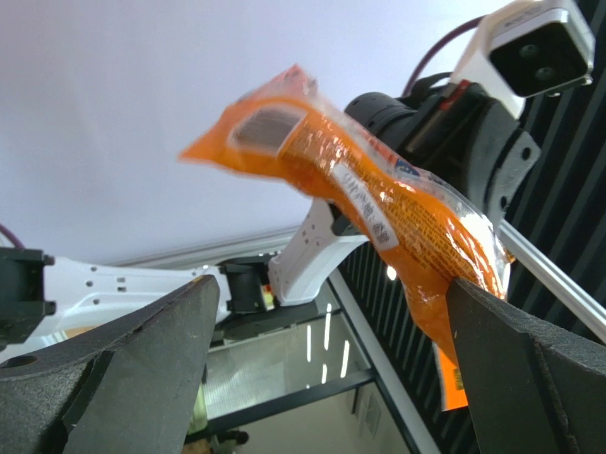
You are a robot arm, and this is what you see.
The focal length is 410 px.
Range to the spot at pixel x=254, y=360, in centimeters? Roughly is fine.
Its depth is about 452 centimeters.
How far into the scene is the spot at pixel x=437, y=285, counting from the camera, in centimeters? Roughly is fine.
Looks like 14 centimeters.
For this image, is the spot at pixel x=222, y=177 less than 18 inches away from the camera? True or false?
False.
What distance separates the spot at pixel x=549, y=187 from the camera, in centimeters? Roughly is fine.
Roughly 232 centimeters from the viewpoint.
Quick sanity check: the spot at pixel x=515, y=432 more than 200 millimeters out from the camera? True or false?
False.
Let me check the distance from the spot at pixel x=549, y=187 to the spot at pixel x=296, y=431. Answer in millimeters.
The distance is about 3336 millimeters.
